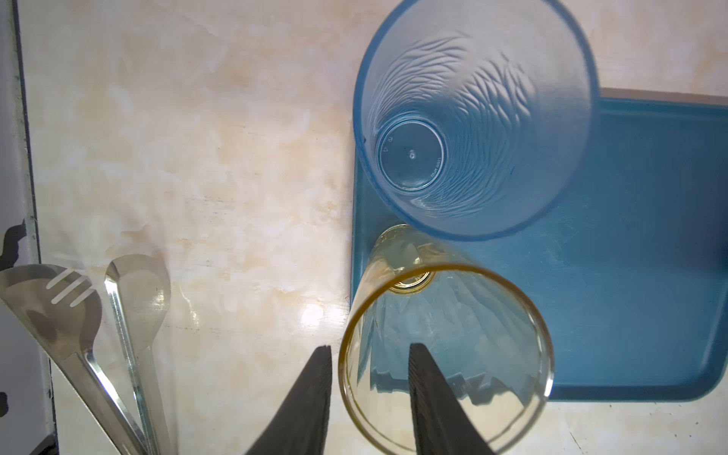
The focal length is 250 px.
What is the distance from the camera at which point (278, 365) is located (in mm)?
254

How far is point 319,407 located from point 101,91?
291 millimetres

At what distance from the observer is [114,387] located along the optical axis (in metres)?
0.247

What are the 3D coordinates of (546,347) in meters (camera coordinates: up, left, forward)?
(-0.046, -0.067, 0.096)

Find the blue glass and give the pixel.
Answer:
(472, 118)

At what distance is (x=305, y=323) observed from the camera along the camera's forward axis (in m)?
0.248

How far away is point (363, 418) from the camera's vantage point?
10.5 centimetres

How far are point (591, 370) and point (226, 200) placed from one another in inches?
15.51

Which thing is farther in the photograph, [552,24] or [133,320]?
[133,320]

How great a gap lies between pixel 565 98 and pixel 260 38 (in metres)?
0.222

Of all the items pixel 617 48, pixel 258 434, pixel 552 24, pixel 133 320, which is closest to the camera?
pixel 552 24

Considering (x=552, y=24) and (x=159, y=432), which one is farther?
(x=159, y=432)

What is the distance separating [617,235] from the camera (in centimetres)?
24.0

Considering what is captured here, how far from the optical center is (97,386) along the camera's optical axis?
22.0 cm

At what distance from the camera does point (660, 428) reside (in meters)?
0.280

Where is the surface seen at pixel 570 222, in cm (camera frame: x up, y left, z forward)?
(-0.6, -18.7, 23.6)

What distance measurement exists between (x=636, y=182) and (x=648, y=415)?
244 millimetres

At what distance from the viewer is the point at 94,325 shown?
0.749 ft
